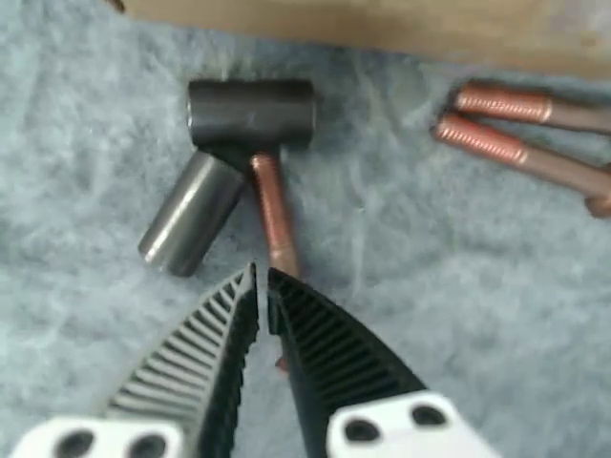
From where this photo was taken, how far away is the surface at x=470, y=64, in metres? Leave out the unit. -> 0.131
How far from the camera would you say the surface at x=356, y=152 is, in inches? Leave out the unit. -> 5.3
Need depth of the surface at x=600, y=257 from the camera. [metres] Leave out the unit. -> 0.150
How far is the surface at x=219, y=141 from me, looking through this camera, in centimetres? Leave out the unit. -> 12.0
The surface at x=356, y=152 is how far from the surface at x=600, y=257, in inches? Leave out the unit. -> 3.7
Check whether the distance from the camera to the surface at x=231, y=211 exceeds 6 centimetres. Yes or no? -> yes
